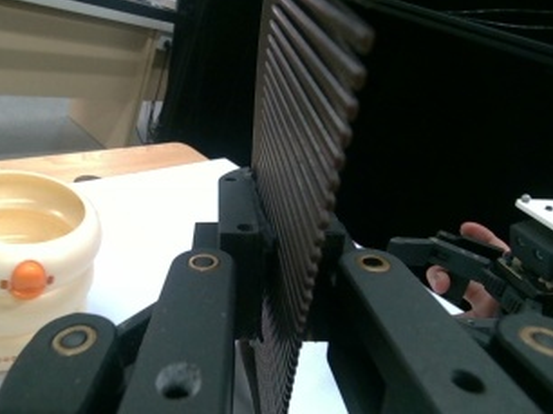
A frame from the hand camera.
> How far should the jaws open to grab the small orange knob at (28, 279)?
Best guess: 22 mm.
> Estimate depth: the small orange knob at (28, 279).
It's about 207 mm away.
